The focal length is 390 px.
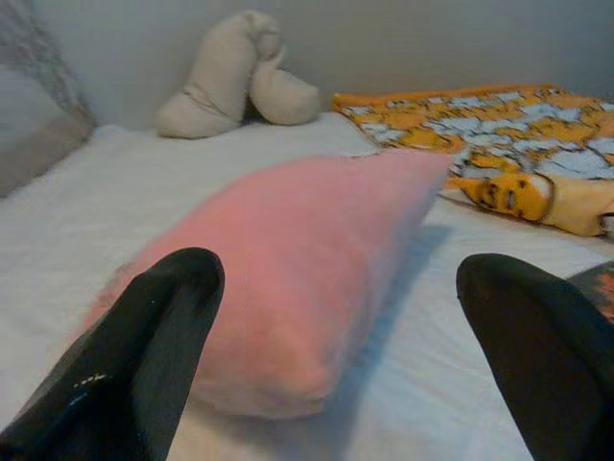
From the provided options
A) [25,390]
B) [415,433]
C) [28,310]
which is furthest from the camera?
[28,310]

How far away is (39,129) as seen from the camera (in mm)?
939

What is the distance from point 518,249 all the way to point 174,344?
0.525m

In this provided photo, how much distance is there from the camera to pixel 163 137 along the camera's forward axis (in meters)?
1.078

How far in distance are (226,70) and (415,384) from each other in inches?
37.78

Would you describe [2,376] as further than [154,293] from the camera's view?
Yes

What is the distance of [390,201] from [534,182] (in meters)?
0.292

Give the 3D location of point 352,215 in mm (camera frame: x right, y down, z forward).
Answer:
(35, -14, 339)

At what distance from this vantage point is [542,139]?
2.817 feet

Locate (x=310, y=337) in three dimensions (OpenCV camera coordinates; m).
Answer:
(-0.001, 0.062, 0.230)

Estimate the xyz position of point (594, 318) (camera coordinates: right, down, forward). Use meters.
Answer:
(0.048, 0.015, 0.066)

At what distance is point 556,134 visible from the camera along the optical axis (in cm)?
89.3

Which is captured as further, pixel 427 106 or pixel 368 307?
pixel 427 106

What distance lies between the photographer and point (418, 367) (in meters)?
0.349

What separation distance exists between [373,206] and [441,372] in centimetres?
15.7

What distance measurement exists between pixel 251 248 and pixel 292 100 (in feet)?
2.875

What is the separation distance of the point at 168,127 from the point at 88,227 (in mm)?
506

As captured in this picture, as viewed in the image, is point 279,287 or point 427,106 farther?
point 427,106

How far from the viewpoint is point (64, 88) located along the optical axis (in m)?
1.087

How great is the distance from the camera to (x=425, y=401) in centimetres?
31.9

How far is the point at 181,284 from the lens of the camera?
3.02 inches

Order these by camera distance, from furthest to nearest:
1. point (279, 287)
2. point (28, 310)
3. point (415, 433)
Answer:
1. point (28, 310)
2. point (415, 433)
3. point (279, 287)

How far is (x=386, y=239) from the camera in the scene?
0.351m
